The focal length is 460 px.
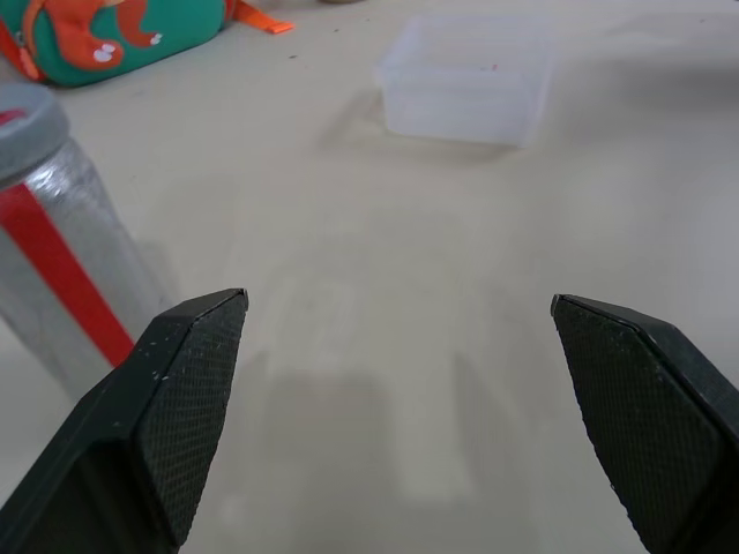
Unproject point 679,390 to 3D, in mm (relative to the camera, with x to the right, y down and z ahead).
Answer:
(44, 16, 64)

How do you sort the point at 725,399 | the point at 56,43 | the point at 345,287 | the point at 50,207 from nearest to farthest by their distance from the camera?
the point at 725,399 < the point at 50,207 < the point at 345,287 < the point at 56,43

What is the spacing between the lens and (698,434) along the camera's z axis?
0.060 m

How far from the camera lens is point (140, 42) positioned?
42.7cm

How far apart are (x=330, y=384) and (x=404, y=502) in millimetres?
52

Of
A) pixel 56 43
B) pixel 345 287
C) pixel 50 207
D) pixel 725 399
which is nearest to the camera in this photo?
pixel 725 399

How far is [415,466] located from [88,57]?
0.457m

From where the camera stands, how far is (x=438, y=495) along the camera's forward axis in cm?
14.1

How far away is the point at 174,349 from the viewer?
0.227 ft

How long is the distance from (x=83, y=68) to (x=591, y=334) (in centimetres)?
49.2

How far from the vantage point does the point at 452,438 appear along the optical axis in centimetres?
15.5

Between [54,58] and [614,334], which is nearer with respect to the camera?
[614,334]

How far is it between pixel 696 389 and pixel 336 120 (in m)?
0.313

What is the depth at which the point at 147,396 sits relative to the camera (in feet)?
0.203

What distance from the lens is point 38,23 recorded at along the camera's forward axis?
37.8 cm

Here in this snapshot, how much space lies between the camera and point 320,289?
21.5 centimetres

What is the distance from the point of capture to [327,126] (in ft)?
1.088

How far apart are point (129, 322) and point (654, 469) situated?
0.145 meters

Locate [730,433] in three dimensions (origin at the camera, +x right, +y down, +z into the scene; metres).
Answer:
(0.046, 0.020, 0.057)

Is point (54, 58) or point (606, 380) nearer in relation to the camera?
point (606, 380)

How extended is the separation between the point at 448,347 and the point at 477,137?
16.7cm

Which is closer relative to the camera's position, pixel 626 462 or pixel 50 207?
pixel 626 462

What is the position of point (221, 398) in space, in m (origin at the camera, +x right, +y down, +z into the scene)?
(-0.027, 0.022, 0.083)
